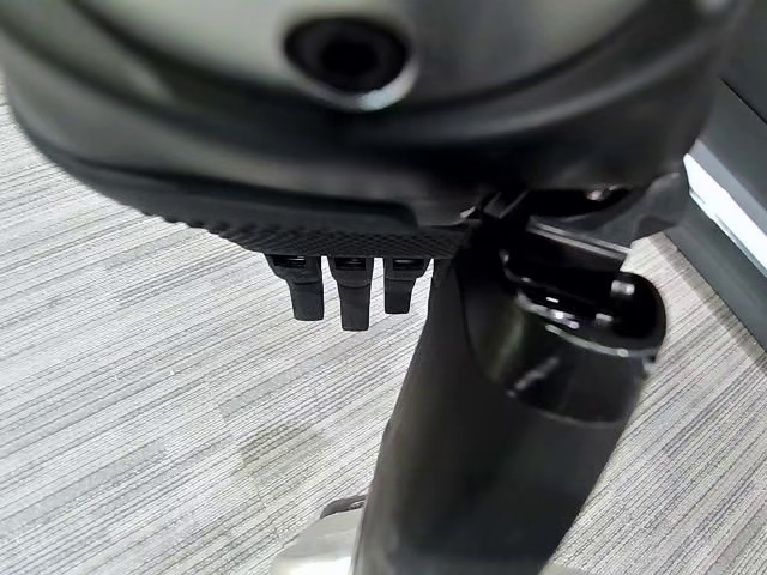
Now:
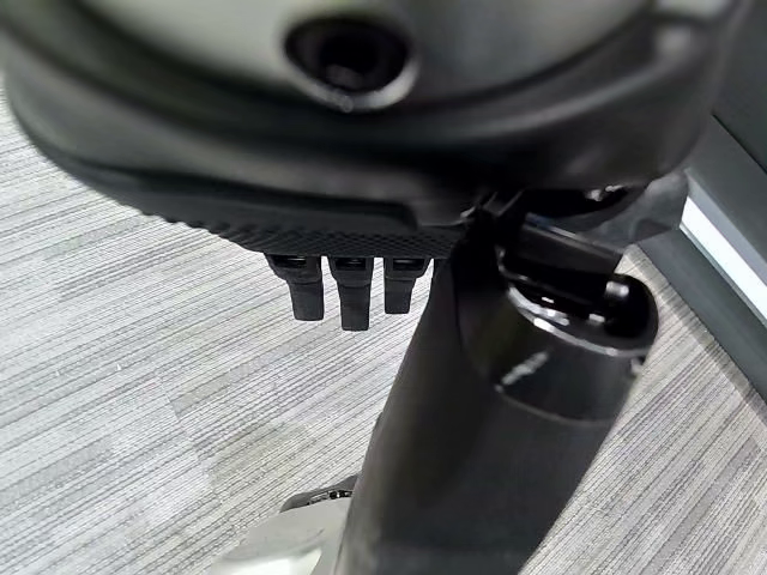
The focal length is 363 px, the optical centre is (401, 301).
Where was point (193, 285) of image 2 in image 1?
[239, 295]
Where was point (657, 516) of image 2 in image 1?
[704, 537]
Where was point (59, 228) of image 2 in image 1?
[117, 240]
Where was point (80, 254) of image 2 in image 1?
[137, 265]
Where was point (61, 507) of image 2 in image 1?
[118, 505]
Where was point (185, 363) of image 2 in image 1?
[232, 369]
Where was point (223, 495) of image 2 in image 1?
[267, 498]
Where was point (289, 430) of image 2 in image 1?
[329, 436]
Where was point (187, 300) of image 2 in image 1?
[234, 308]
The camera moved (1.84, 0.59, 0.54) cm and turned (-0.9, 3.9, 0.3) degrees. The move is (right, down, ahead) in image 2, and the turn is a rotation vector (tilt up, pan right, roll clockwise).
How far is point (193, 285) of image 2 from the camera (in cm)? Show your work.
Same point in image 1: (239, 295)
Lens distortion: small
Without the rotation = (239, 295) rotated by (0.9, -3.9, -0.3) degrees = (208, 290)
Parallax in x = 208 - 193 = 15 px
Pixels from centre = 208 - 401 = -193 px
Depth = (focal length · move right - pixels from centre · move ahead) / parallax = (363 · 1.84 - (-193) · 0.54) / 15 = (667.92 - (-104.22)) / 15 = 772.14 / 15 = 51.5 cm
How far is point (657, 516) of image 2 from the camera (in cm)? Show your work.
Same point in image 1: (704, 537)
Lens distortion: small
Without the rotation = (704, 537) rotated by (0.9, -3.9, -0.3) degrees = (663, 516)
Parallax in x = 663 - 657 = 6 px, too small to triangulate
Depth by eye ≈ 67.5 cm
